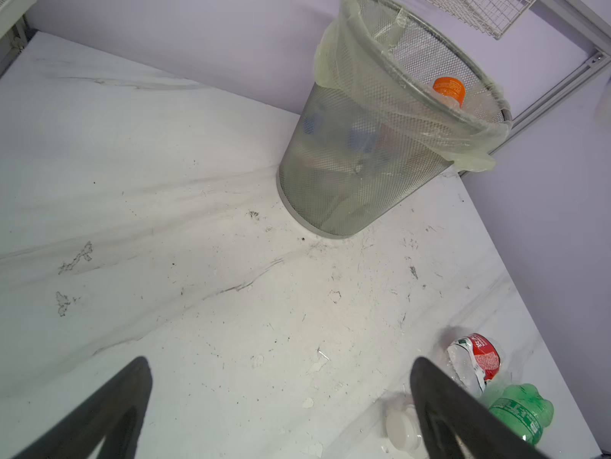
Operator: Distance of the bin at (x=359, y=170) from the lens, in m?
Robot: That's 0.362m.
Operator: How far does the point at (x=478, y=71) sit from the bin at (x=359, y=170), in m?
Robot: That's roughly 0.245m.
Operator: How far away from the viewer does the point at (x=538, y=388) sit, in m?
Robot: Roughly 0.569m.
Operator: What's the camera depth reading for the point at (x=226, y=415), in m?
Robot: I'd estimate 0.302m.
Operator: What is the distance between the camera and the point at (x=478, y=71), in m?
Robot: 0.415m or so.
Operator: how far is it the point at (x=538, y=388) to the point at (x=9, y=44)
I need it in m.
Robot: Estimated: 1.153m.
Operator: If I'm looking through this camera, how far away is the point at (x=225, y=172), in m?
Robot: Close to 0.469m.
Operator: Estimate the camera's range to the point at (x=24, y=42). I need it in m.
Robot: 0.411m.
